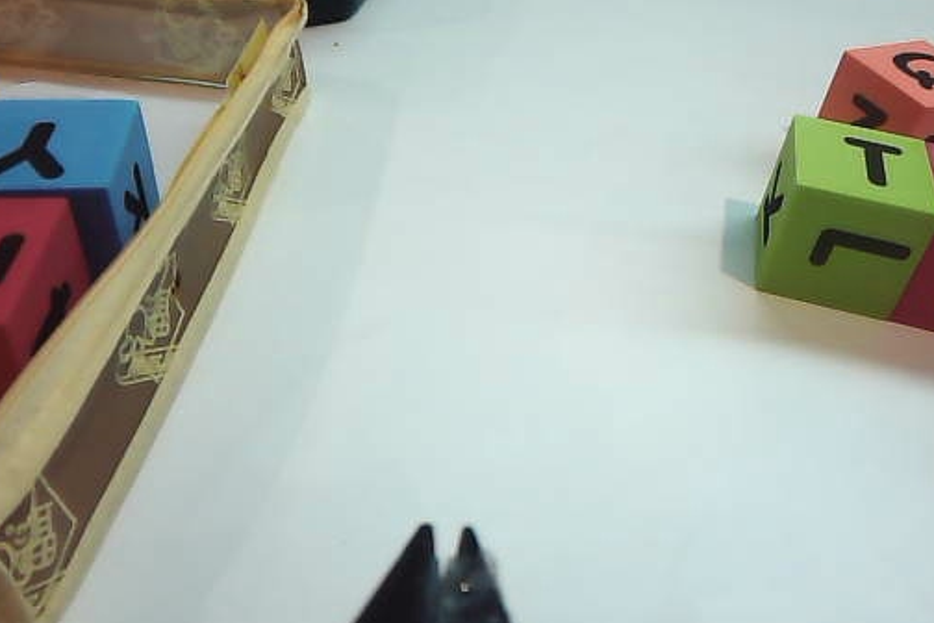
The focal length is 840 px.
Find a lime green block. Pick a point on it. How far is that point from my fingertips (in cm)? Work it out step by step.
Where the fingertips would meet: at (443, 560), depth ≈ 9.5 cm
Lime green block: at (849, 216), depth ≈ 29.2 cm
Ahead = object depth - fingertip depth = 29.2 - 9.5 = 19.7 cm
Right of the fingertips ≈ 12.2 cm
Down from the fingertips ≈ -4.0 cm
Total distance = √(ahead² + right² + down²) = √(19.7² + 12.2² + (-4.0)²) = 23.5 cm
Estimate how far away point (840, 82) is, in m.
0.39
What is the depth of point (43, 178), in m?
0.24
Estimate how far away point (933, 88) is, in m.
0.36
